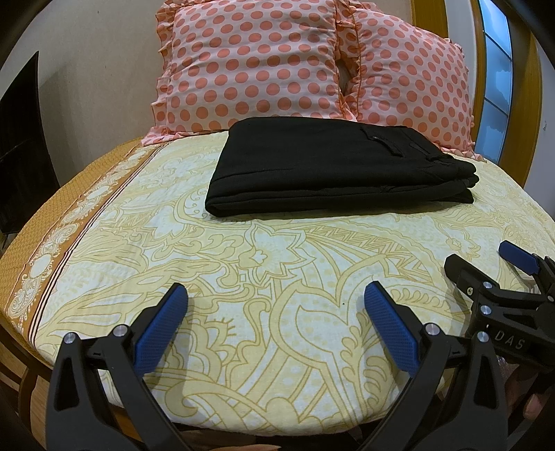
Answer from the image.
Prompt: Which object lies further away from the lens, the spot at pixel <410, 281> or the spot at pixel <443, 217>?
Response: spot at pixel <443, 217>

Prompt: Where in the image do you see the yellow patterned bedsheet, and how far from the camera (in inches)?
Response: <278, 264>, 5.4 in

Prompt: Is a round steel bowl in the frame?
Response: nope

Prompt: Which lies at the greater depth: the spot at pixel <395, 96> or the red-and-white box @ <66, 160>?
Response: no red-and-white box in this image

